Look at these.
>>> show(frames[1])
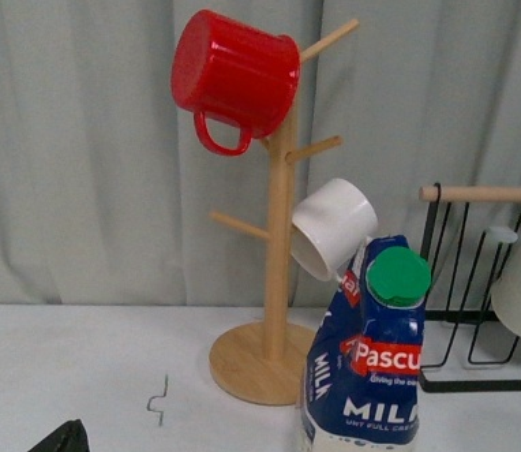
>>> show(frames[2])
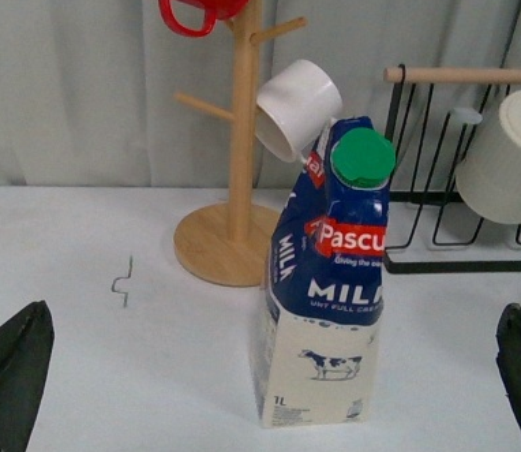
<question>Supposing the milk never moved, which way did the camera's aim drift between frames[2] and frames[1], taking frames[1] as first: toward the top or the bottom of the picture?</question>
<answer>the bottom</answer>
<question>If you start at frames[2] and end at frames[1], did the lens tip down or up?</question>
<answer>up</answer>
